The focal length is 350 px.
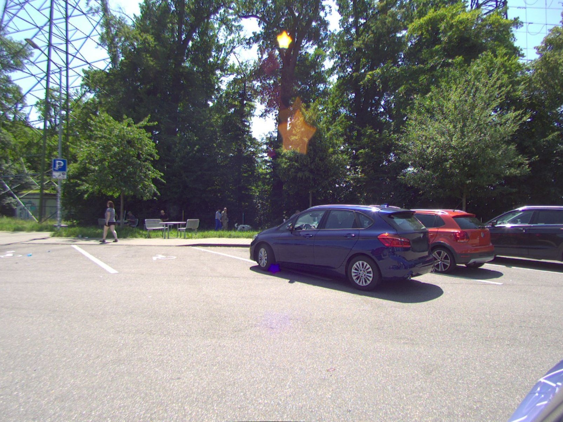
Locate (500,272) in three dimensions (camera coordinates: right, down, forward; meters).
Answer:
(5.20, 1.39, 8.48)

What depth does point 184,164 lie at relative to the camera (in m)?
25.7

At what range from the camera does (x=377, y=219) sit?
650cm

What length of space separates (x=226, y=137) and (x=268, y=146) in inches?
147

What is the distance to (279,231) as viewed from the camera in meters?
8.08

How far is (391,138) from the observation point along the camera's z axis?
25.1 metres

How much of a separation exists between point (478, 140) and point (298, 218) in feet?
44.3

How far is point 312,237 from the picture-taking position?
7336mm

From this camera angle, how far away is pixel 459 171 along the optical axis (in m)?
17.6

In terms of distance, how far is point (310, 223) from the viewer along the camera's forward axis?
8.08 m

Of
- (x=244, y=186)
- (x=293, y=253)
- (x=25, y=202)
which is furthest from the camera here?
(x=25, y=202)

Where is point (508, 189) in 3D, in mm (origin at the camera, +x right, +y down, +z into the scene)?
(11422, -1070, 17920)

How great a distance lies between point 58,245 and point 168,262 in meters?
6.58

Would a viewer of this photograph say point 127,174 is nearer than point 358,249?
No

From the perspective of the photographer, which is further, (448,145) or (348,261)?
(448,145)

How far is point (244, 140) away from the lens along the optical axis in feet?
85.9

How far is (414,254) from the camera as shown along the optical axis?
6.37 m

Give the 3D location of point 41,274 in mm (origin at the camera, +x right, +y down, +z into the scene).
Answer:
(-5172, 1324, 7381)

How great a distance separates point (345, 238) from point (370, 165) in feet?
64.2

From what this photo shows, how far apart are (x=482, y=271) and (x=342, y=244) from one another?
4.02 m

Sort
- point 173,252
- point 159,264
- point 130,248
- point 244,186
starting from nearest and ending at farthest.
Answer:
point 159,264 < point 173,252 < point 130,248 < point 244,186

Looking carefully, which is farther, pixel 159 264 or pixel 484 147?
pixel 484 147

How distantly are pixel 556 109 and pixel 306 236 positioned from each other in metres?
27.3
